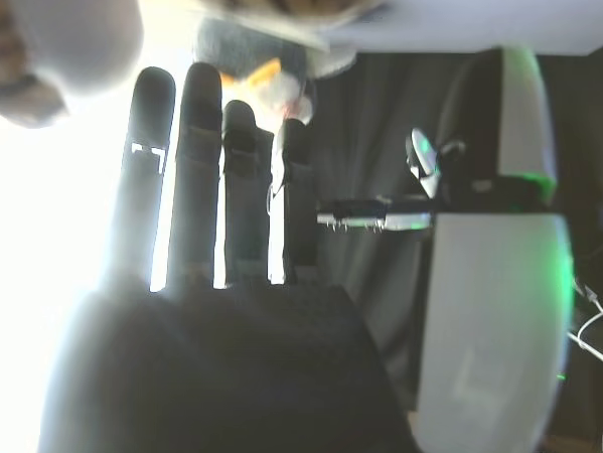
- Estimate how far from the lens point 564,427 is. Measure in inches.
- 25 in
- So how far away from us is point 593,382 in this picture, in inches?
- 25 in
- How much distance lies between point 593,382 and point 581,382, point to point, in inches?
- 1 in
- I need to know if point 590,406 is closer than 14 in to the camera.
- No
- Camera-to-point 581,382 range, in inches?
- 25 in
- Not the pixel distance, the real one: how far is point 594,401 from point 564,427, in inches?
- 3 in
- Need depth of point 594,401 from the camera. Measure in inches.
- 24 in
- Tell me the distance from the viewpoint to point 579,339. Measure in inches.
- 25 in
